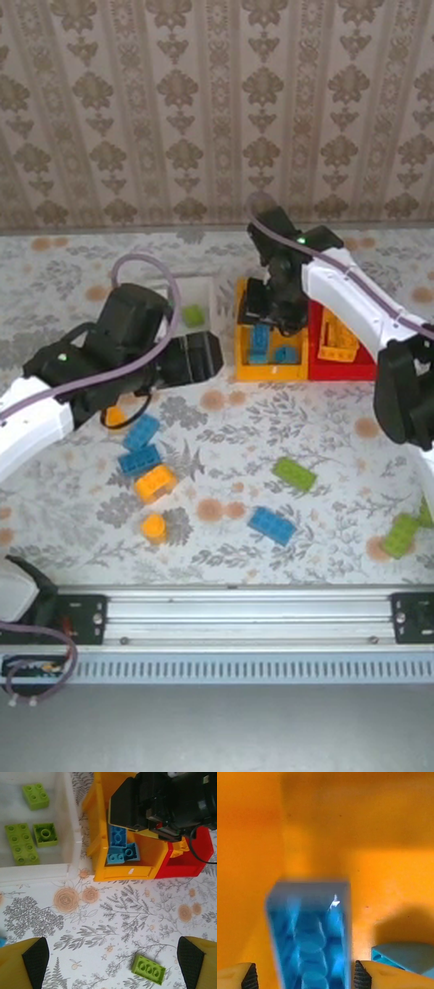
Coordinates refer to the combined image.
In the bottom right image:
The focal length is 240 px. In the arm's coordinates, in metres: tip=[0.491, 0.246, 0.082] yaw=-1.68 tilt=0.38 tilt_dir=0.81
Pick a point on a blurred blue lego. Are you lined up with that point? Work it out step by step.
Blurred blue lego: at (310, 949)
Going straight down, the gripper lands at: (318, 949)
Offset right in the image ≈ -0.003 m
Offset up in the image ≈ 0.000 m
Image right, in the arm's axes = (cos(yaw), sin(yaw)) = (cos(-1.68), sin(-1.68)) = (-0.109, -0.994)
Image up, in the arm's axes = (-sin(yaw), cos(yaw)) = (0.994, -0.109)
Move = offset right × image right + offset up × image up = -0.003 × (-0.109, -0.994) + 0.000 × (0.994, -0.109) = (0.000, 0.003) m
New position = tip + move = (0.491, 0.246) + (0.000, 0.003) = (0.491, 0.249) m
Distance to move = √(0.000² + 0.003²) = 0.003 m
Lined up (within 0.02 m)? 0.003 < 0.02, so yes
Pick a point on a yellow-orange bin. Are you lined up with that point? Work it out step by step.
Yellow-orange bin: at (226, 855)
Going straight down, the gripper lands at: (318, 949)
Offset right in the image ≈ -0.031 m
Offset up in the image ≈ 0.045 m
Image right, in the arm's axes = (cos(yaw), sin(yaw)) = (cos(-1.68), sin(-1.68)) = (-0.109, -0.994)
Image up, in the arm's axes = (-sin(yaw), cos(yaw)) = (0.994, -0.109)
Move = offset right × image right + offset up × image up = -0.031 × (-0.109, -0.994) + 0.045 × (0.994, -0.109) = (0.048, 0.026) m
New position = tip + move = (0.491, 0.246) + (0.048, 0.026) = (0.539, 0.272) m
Distance to move = √(0.048² + 0.026²) = 0.055 m
Lined up (within 0.02 m)? 0.055 ≥ 0.02, so no
